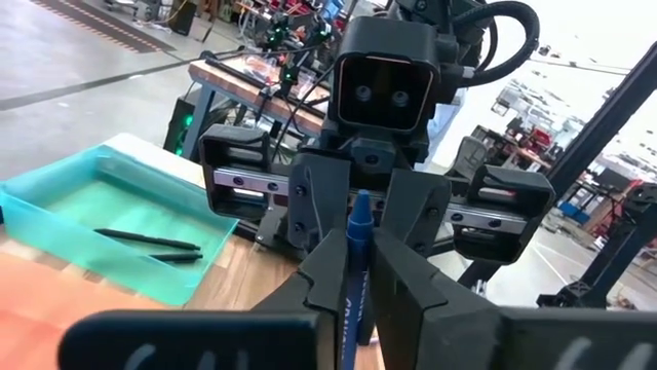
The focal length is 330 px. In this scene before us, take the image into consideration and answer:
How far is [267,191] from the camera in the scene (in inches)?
8.93

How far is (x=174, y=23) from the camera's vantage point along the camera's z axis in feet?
15.85

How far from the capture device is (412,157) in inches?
8.54

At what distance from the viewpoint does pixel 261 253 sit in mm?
588

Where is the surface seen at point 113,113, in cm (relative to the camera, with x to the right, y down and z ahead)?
(-158.7, -54.5, 240.6)

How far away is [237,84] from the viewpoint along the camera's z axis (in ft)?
5.05

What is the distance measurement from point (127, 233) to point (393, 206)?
0.45 meters

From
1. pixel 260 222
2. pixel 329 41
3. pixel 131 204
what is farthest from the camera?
pixel 329 41

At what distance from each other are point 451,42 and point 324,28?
4.528ft

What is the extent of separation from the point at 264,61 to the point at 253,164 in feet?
6.27

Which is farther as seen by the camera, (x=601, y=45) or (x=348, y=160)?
(x=601, y=45)

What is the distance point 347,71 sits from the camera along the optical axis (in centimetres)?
18.7

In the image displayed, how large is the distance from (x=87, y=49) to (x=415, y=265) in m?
4.09

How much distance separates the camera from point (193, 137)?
163.2cm

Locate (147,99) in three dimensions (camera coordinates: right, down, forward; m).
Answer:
(-1.587, -0.770, 2.855)

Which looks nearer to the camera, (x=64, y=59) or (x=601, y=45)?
(x=64, y=59)

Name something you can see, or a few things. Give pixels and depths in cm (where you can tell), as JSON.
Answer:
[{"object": "blue crayon", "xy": [349, 298]}, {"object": "teal bin", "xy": [92, 200], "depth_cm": 50.3}]

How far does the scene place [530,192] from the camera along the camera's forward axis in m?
0.20
